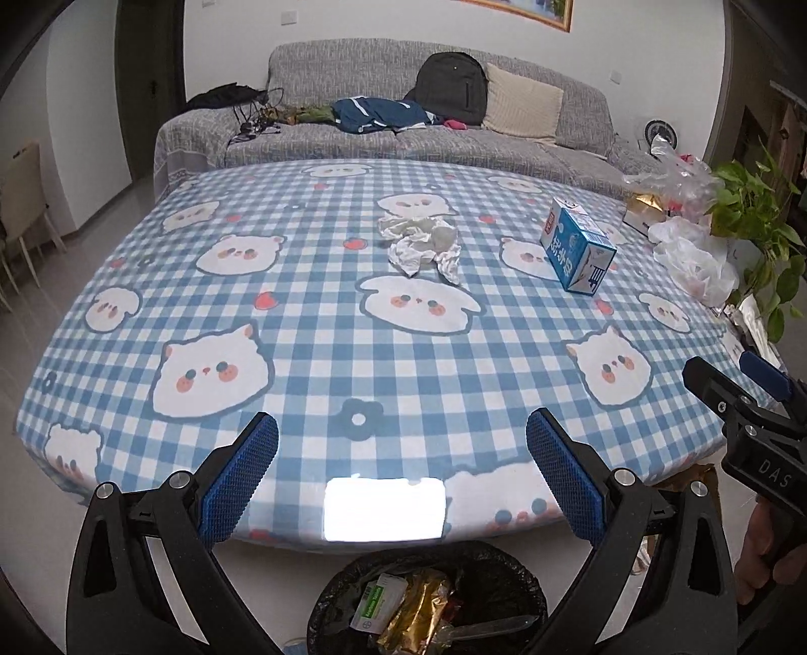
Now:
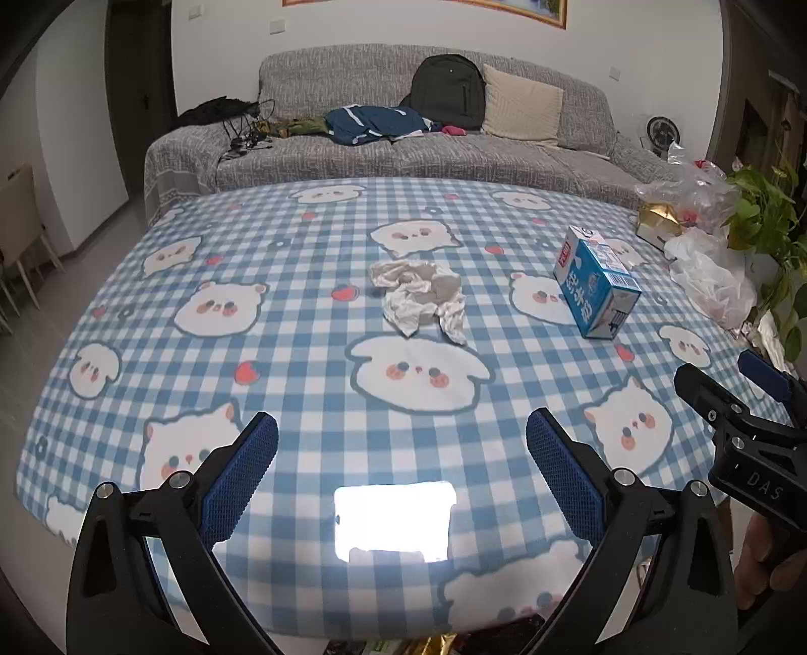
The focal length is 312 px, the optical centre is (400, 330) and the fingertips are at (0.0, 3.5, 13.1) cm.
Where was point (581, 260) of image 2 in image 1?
[563, 225]
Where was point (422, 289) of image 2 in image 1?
[423, 239]
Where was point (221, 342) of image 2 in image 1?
[241, 278]
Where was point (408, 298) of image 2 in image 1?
[411, 246]
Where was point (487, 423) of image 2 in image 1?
[479, 345]
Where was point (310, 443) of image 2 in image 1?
[322, 353]
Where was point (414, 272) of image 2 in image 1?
[417, 226]
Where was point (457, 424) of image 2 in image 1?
[452, 343]
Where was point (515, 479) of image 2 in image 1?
[505, 391]
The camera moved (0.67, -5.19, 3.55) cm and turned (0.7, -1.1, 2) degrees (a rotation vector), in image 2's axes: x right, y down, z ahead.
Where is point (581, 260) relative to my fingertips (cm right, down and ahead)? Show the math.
In image 1: (563, 225)
Lens distortion: too large to triangulate
Depth ≈ 26.5 cm
Right of the camera ≈ 17.9 cm
Down from the camera ≈ -7.0 cm
From the fingertips = (right, down, depth) - fingertips = (17.9, -7.0, 26.5) - (0.0, 3.5, 13.1) = (17.9, -10.5, 13.4) cm
Between the fingers? no
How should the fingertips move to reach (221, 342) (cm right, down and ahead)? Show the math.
In image 1: (241, 278)
Lens distortion: too large to triangulate
Depth ≈ 24.0 cm
Right of the camera ≈ -15.7 cm
Down from the camera ≈ 1.0 cm
From the fingertips = (right, down, depth) - fingertips = (-15.7, 1.0, 24.0) - (0.0, 3.5, 13.1) = (-15.7, -2.5, 10.9) cm
Between the fingers? no
